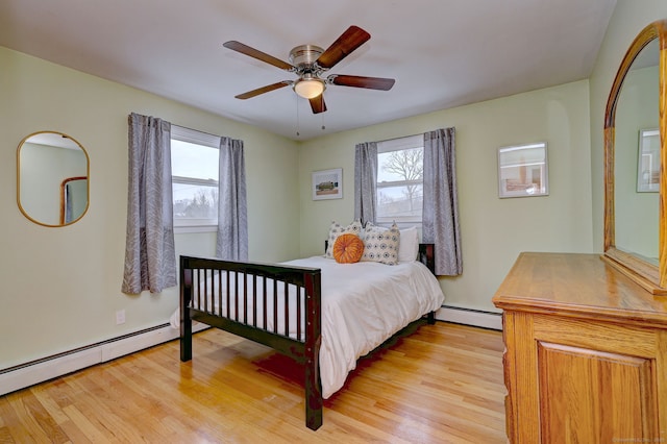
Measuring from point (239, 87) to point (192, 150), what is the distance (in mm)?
996

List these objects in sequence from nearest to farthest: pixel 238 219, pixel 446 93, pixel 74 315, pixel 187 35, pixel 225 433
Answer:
pixel 225 433 → pixel 187 35 → pixel 74 315 → pixel 446 93 → pixel 238 219

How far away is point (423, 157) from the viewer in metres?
3.55

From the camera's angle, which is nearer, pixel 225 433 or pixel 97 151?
pixel 225 433

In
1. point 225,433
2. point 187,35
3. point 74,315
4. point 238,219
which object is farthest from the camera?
point 238,219

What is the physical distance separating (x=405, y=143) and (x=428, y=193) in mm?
697

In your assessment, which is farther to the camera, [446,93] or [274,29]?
[446,93]

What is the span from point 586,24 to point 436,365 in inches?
101

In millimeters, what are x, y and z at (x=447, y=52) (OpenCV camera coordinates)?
(844, -1252, 2291)

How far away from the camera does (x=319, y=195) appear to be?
450 cm

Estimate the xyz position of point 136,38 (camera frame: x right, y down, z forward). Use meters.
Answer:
(-1.31, -1.22, 2.05)

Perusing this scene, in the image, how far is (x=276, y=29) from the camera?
1.98 m

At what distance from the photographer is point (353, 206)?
4176 mm

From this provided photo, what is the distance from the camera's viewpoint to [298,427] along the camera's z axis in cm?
173

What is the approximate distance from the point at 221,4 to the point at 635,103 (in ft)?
7.07

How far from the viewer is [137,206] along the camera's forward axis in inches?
108

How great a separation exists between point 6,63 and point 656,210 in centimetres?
374

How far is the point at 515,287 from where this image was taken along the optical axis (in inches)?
43.9

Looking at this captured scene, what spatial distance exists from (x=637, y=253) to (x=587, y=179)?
5.96ft

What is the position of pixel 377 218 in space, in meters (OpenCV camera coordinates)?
(0.56, -0.05, 3.93)

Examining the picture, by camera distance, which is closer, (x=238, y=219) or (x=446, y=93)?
(x=446, y=93)

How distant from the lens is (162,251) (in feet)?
9.46

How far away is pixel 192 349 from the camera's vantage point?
2.78 metres
